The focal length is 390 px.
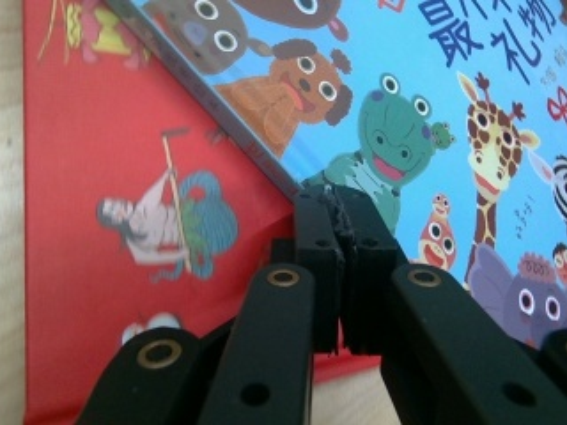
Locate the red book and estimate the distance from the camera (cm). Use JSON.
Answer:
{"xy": [93, 177], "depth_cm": 9.2}

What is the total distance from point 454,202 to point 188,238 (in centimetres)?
8.5

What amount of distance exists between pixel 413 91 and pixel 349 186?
4.6 centimetres

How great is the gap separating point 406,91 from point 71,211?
104mm

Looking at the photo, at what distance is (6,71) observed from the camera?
9.8 cm

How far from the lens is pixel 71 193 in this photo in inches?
3.53

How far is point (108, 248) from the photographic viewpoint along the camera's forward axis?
0.297ft

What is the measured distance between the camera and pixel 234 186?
0.107 m

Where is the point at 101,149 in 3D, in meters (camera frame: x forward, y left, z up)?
(0.094, 0.044, 0.015)

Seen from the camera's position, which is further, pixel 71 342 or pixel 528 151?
pixel 528 151

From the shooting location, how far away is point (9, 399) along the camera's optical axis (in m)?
0.086

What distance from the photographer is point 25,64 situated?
0.299ft

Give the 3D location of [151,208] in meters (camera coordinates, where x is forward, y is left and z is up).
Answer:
(0.096, 0.033, 0.001)

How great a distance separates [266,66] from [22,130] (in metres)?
0.064

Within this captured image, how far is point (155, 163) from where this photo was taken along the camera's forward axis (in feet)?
0.324

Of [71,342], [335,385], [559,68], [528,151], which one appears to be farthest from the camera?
[559,68]

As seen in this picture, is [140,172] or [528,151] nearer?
[140,172]

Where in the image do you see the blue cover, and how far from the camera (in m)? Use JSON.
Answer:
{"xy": [482, 80], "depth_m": 0.150}

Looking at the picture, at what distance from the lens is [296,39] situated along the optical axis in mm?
106
